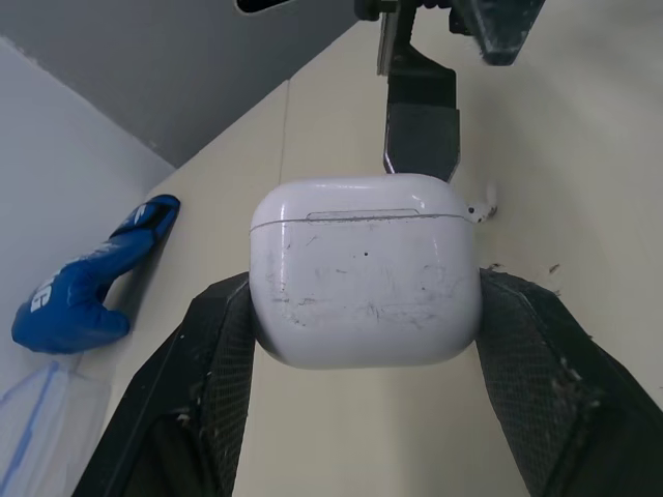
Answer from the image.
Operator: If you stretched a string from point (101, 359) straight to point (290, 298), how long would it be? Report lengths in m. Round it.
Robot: Roughly 0.53m.
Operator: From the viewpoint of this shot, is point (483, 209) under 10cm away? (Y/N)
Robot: N.
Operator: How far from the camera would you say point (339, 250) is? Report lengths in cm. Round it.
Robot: Roughly 9cm.
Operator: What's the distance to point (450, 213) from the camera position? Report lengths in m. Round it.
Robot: Roughly 0.09m.
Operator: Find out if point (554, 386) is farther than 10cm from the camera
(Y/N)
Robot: N.
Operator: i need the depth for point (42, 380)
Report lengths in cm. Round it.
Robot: Roughly 41cm.
